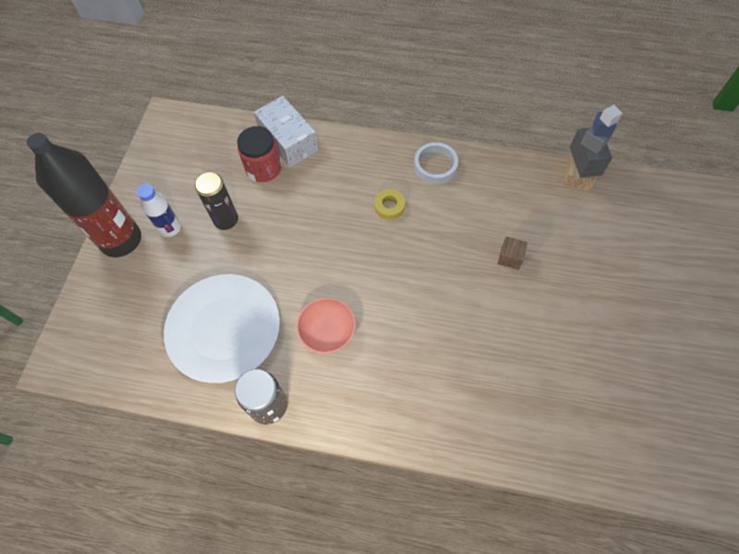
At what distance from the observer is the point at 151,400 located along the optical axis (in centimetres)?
101.6

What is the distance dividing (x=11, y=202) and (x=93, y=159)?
0.318 metres

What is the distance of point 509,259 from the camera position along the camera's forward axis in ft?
3.567

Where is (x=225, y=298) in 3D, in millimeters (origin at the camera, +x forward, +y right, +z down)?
(1094, -278, 42)

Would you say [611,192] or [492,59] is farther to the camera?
[492,59]

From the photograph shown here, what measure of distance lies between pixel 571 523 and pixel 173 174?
1.353 metres

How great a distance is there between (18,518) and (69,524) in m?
0.150

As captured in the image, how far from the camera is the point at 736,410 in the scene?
986 mm

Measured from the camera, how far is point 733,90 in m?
2.037

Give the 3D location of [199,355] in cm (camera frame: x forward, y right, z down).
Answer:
(104.5, -31.5, 14.4)

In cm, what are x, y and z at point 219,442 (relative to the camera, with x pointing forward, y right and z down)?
(164.6, -43.7, 48.2)

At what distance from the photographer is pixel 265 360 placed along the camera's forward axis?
1.043 metres

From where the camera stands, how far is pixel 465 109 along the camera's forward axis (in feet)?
7.098

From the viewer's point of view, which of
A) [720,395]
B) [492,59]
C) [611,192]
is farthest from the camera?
[492,59]

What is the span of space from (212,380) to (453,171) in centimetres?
63.6

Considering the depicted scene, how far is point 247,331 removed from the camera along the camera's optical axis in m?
1.065

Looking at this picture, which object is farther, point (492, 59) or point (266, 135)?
point (492, 59)

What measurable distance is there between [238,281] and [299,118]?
1.236 ft

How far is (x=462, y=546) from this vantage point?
59.67 inches

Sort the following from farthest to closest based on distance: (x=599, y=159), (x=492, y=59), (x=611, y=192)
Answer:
(x=492, y=59)
(x=611, y=192)
(x=599, y=159)

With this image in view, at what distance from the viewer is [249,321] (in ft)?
3.519

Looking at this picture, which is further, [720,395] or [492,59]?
[492,59]

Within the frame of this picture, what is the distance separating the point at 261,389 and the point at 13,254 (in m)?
1.490
